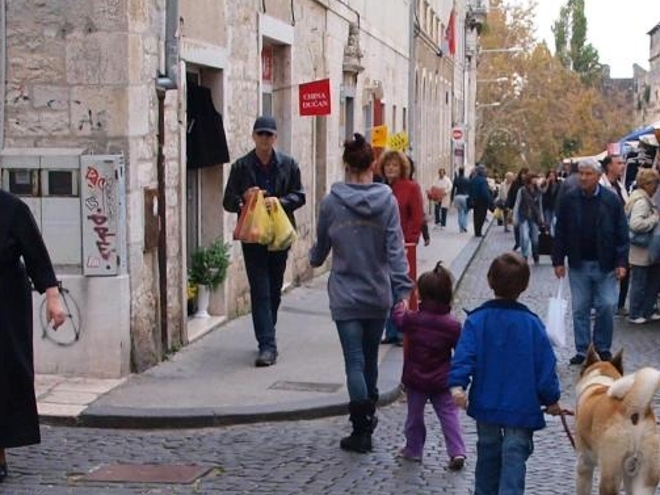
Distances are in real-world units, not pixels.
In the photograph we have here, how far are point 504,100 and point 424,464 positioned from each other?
61398 millimetres

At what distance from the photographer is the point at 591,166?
449 inches

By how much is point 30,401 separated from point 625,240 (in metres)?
6.01

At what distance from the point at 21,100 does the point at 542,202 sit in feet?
58.1

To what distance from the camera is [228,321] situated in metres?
13.2

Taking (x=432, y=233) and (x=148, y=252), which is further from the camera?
(x=432, y=233)

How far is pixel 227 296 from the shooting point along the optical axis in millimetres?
13290

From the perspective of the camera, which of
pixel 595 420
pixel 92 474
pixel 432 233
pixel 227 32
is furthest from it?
pixel 432 233

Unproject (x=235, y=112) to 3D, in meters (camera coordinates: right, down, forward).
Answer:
(-0.96, -1.38, 13.52)

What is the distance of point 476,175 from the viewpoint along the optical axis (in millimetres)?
33860

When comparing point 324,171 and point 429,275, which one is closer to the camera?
point 429,275

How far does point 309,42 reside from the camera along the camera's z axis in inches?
687

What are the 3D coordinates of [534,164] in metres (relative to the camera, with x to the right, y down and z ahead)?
(11.14, -4.50, 72.08)

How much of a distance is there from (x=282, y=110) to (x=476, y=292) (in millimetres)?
3943

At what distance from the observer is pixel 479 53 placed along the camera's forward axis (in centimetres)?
6947

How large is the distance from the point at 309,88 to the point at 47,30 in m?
5.91

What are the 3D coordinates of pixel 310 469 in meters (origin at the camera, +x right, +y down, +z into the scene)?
(-0.11, 1.26, 7.50)

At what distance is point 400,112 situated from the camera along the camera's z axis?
1213 inches

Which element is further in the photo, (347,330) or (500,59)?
(500,59)

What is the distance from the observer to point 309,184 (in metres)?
17.7

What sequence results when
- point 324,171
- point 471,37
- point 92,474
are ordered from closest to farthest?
point 92,474
point 324,171
point 471,37

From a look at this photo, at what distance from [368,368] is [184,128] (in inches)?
162

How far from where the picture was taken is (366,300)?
8.02 meters
